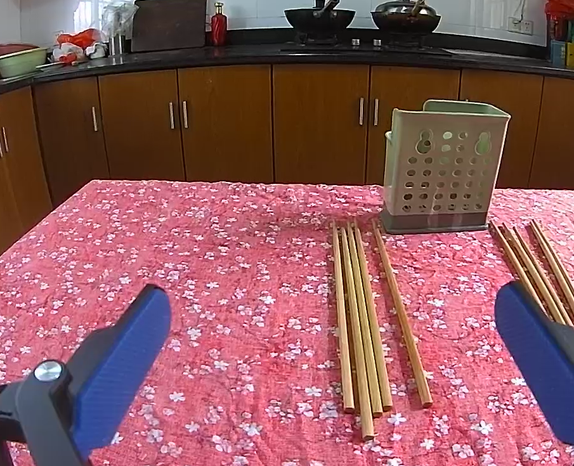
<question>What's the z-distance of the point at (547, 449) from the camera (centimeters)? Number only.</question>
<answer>17.7</answer>
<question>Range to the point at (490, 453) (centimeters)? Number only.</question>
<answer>18.7</answer>
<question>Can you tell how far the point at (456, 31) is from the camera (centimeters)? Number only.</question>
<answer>173.0</answer>
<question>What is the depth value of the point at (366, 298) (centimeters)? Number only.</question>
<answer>33.0</answer>
